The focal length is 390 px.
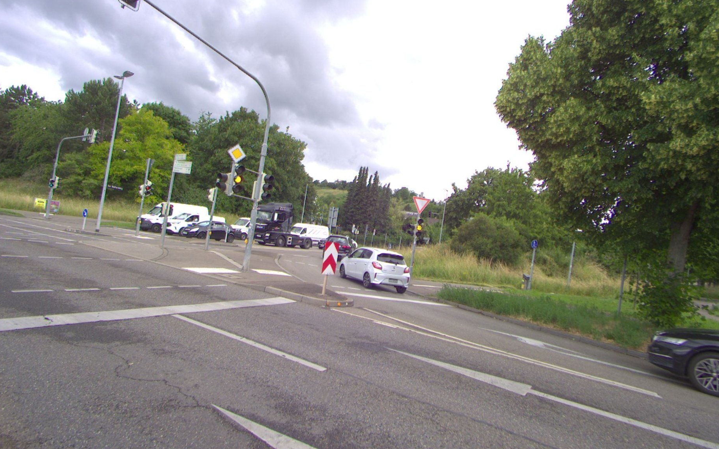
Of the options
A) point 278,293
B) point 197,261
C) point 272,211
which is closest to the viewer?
point 278,293

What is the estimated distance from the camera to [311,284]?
11.1 meters

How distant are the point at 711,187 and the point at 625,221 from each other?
2258 mm

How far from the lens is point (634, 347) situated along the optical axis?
9025 mm

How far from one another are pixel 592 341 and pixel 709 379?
11.4ft

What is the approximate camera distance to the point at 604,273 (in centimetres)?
3340

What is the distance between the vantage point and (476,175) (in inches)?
1867

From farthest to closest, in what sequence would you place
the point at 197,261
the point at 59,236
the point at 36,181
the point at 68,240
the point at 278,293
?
the point at 36,181 > the point at 59,236 > the point at 68,240 > the point at 197,261 > the point at 278,293

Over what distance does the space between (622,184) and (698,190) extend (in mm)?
1481

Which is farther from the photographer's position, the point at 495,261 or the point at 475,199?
the point at 475,199

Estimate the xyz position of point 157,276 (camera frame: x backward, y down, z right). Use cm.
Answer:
(-912, 120, -481)

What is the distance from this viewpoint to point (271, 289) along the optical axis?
900cm

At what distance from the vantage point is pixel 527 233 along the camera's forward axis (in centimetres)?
3154

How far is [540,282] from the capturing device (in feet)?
77.9

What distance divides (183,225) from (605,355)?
28.9 m

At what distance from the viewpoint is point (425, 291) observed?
16.2 metres

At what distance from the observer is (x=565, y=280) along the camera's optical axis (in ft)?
79.8

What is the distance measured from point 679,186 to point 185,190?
52.9 metres

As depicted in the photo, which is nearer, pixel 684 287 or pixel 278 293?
pixel 278 293

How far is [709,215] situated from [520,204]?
2591cm

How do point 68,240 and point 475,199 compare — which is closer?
point 68,240

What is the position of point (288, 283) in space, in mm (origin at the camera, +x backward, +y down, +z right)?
(-10673, 1576, -1964)

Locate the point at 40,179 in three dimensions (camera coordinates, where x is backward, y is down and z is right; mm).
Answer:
(-43821, -4983, -36423)
